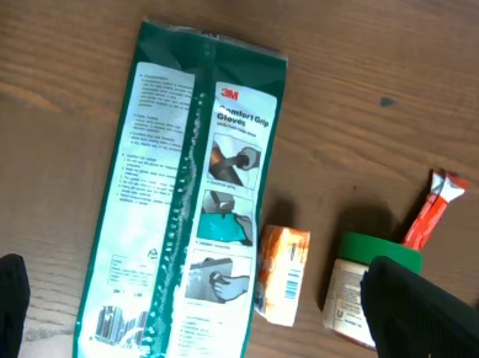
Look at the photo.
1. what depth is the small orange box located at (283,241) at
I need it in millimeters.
Approx. 322 millimeters
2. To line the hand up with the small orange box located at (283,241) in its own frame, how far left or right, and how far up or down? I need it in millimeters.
Right: 74 millimeters, then down: 145 millimeters
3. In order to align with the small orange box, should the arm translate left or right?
Right
